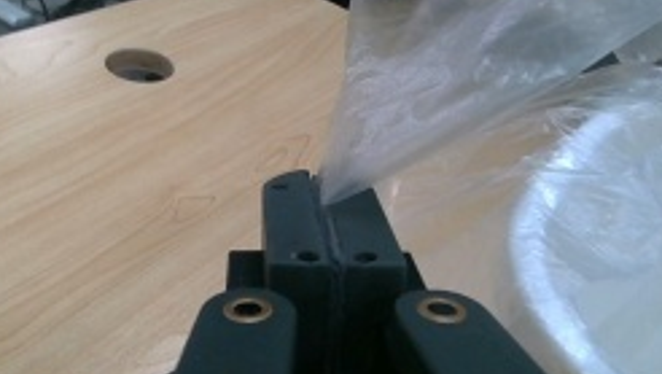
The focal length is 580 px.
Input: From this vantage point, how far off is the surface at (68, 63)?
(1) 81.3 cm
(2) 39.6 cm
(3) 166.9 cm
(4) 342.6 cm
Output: 2
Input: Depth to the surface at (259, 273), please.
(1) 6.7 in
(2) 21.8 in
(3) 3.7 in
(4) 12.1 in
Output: 3
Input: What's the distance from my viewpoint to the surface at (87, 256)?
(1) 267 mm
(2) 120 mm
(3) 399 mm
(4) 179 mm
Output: 1
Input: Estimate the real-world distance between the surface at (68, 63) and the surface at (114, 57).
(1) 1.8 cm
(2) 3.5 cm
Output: 2
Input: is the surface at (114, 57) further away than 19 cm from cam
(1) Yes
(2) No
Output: 1
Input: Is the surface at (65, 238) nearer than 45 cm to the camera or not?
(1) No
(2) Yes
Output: 2
